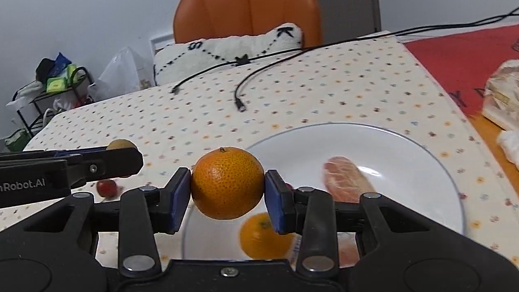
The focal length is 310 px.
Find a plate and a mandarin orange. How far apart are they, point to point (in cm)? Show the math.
Plate: at (404, 154), depth ≈ 22.4 cm
Mandarin orange: at (227, 183), depth ≈ 12.3 cm
Difference across the image ≈ 14.7 cm
Depth difference = 22.4 − 12.3 = 10.1 cm
Distance = √(difference across the image² + depth difference²) = √(14.7² + 10.1²) = 17.8 cm
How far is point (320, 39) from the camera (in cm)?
76.2
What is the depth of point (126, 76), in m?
1.648
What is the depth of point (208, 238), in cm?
22.1
